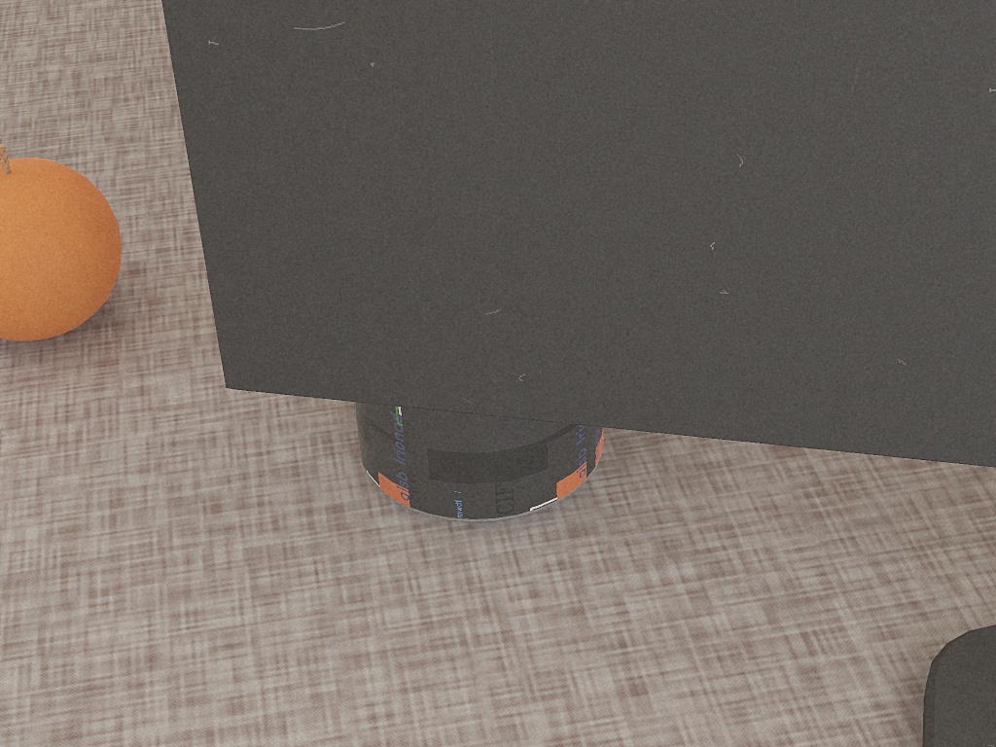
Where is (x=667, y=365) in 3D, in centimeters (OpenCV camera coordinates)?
(3.1, -0.2, 31.0)

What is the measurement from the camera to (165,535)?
1.633 ft

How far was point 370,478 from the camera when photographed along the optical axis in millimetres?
508

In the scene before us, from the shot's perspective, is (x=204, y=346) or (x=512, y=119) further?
(x=204, y=346)

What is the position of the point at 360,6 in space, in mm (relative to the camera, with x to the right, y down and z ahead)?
(-23, -60, 280)

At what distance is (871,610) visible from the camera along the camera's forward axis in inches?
18.19

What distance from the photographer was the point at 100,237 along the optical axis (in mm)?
560

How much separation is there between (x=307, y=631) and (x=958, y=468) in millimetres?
198

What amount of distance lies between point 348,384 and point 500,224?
1.96 inches

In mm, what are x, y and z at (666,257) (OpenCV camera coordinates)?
(29, -20, 296)

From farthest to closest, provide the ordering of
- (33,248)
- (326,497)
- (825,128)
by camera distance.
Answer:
(33,248)
(326,497)
(825,128)

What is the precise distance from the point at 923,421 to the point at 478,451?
7.47 inches

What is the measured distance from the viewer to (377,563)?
1.590ft

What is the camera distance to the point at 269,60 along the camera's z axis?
29.0cm

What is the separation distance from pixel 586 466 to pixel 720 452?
0.045m

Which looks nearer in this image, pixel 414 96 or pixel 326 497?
pixel 414 96

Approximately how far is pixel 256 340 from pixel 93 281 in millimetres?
250

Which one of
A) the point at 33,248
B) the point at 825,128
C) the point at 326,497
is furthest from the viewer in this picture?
the point at 33,248

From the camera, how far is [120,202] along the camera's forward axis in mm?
654

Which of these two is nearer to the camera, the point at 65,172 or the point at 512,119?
the point at 512,119

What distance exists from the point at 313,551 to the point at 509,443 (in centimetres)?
6.6

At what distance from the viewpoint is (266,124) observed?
298mm

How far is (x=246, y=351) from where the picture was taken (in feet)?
1.080
